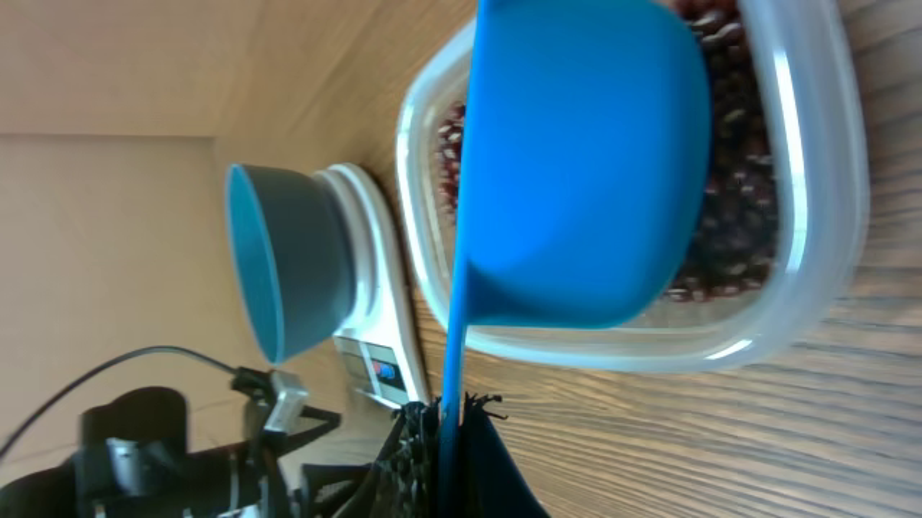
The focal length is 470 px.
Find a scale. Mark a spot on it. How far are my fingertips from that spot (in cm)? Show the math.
Where the fingertips would meet: pixel (456, 428), depth ≈ 9.5 cm
Scale: pixel (376, 333), depth ≈ 39.9 cm
Ahead = object depth − fingertip depth = 39.9 − 9.5 = 30.4 cm
Right of the fingertips ≈ -6.8 cm
Down from the fingertips ≈ 3.0 cm
Distance = √(ahead² + right² + down²) = √(30.4² + (-6.8)² + 3.0²) = 31.3 cm
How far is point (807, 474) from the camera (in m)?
0.16
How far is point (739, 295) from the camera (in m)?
0.14
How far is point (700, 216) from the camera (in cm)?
14.2
